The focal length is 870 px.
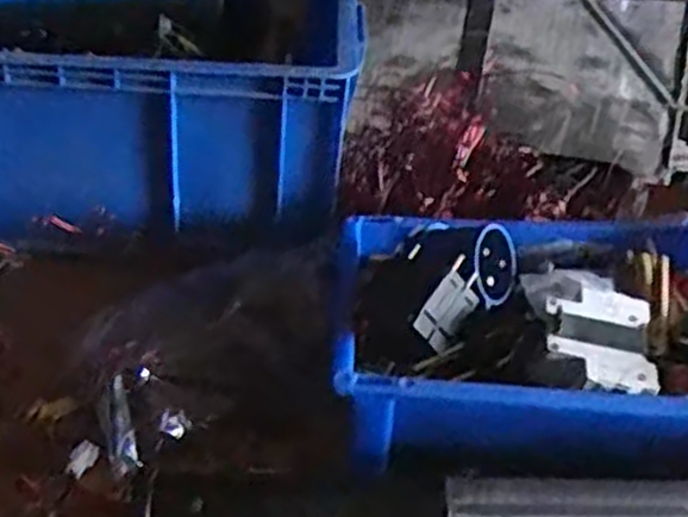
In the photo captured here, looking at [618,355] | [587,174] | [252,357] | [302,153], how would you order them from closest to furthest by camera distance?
[618,355] < [252,357] < [302,153] < [587,174]

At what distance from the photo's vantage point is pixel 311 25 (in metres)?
0.870

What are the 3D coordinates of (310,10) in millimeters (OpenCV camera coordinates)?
(-35, -247, 878)

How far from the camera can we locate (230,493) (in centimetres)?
55.7

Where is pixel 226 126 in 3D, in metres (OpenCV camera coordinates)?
(-0.098, -0.109, 0.718)

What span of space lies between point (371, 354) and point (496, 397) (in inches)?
4.36

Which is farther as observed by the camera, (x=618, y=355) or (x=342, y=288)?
(x=342, y=288)

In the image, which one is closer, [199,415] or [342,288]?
[199,415]

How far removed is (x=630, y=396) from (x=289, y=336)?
0.245m

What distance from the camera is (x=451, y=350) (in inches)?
23.04

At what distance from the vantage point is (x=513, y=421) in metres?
0.558

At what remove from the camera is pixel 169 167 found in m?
0.735

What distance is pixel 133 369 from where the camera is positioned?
0.573 meters

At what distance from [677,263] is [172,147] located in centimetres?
40.4

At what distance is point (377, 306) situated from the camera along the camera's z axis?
0.632 meters

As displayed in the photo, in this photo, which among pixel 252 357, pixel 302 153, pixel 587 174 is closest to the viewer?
pixel 252 357

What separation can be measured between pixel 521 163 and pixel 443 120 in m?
0.084

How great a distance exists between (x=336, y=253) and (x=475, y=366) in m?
0.158

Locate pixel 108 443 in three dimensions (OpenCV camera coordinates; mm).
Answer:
(-157, 124, 566)

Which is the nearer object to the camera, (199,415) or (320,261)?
(199,415)

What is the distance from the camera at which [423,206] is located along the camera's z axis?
2.345 feet

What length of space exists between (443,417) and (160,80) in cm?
35.5

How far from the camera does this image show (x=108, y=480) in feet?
1.844
